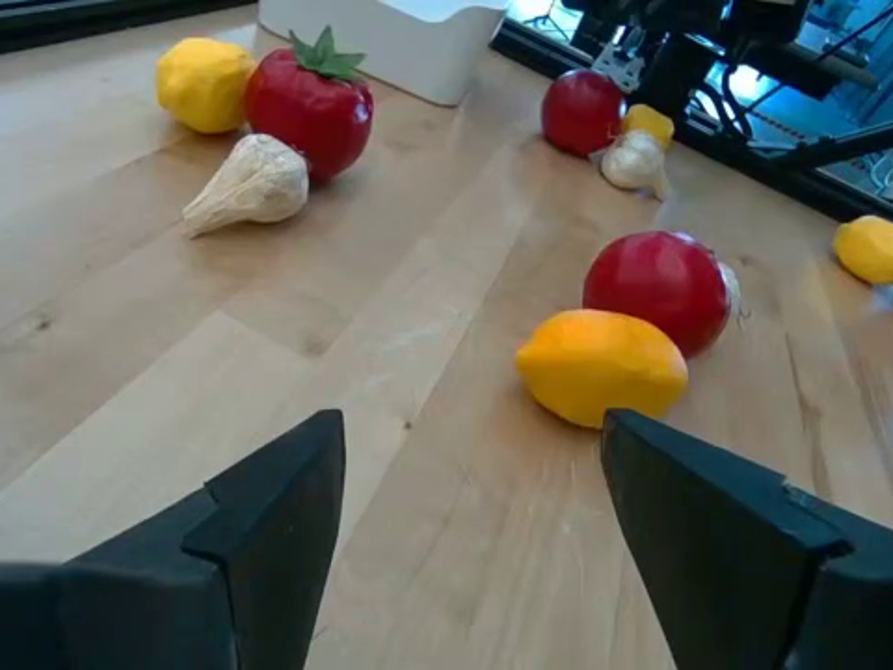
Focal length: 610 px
Prompt: Putting the garlic bulb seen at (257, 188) into the spot the red tomato seen at (585, 95) currently occupies means moving it which way in the image, right or left?
Response: right

Prompt: Suppose the picture is spun 180°: on which side of the yellow lemon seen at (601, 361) does the garlic bulb land, right or left?
Response: right

Prompt: A graduated filter darkens the photo progressively toward its bottom edge. Which of the yellow lemon or the red tomato seen at (585, 95) gets darkened more?
Response: the yellow lemon

Prompt: If the goal is to get the yellow lemon nearer the photo's vertical midline, should I tap its right or left side?
Response: right

Prompt: If one arm comes in from the left edge of the photo and another from the right, which arm is farther from the red tomato seen at (585, 95), right or left?
Response: left

